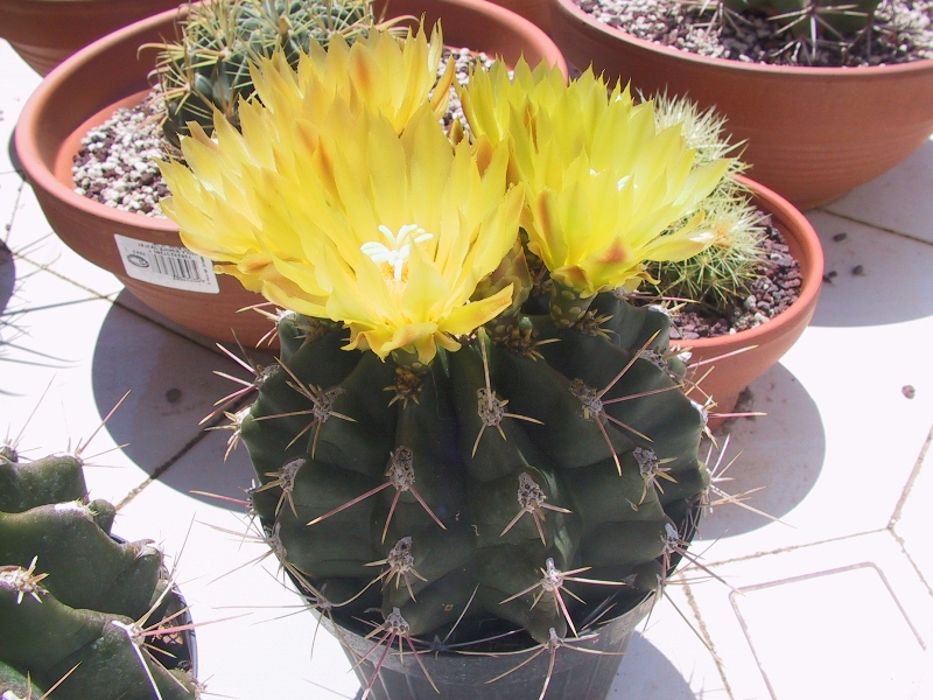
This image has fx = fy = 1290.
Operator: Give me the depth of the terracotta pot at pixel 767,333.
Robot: Approx. 46.7 cm
